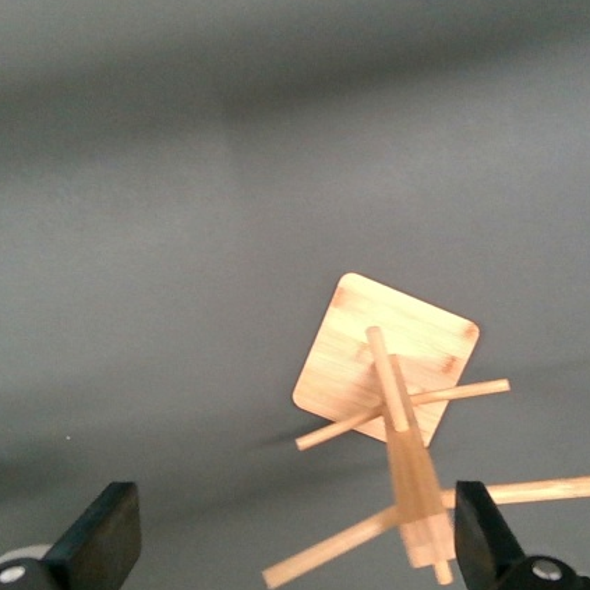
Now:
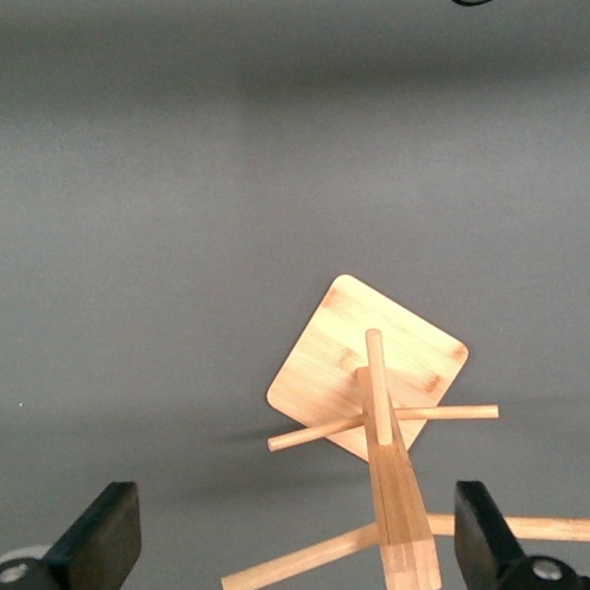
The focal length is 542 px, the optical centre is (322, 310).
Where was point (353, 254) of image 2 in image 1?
[355, 252]
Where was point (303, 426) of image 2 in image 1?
[330, 421]
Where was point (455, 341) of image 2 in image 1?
[465, 321]
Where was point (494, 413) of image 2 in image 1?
[505, 386]
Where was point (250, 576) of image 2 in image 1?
[288, 566]
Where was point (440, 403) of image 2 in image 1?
[457, 383]
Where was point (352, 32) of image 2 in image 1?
[322, 41]
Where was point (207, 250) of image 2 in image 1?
[216, 269]
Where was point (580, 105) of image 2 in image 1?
[554, 75]
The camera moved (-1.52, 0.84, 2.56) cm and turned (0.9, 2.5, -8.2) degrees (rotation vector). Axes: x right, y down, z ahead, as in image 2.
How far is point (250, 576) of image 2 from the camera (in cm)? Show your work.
Match in image 1: (288, 566)
Lens distortion: small
Corrected for the turn = (288, 566) rotated by (-0.9, -2.5, 8.2) degrees = (227, 569)
Disparity in x = 227 − 250 = -23 px
Pixels from centre = 227 − 322 = -95 px
Depth = (focal length × move right − pixels from centre × move ahead) / disparity = (542 × (-1.52) − (-95) × 2.56) / (-23) = (-823.84 − (-243.2)) / (-23) = -580.64 / (-23) = 25.2 cm
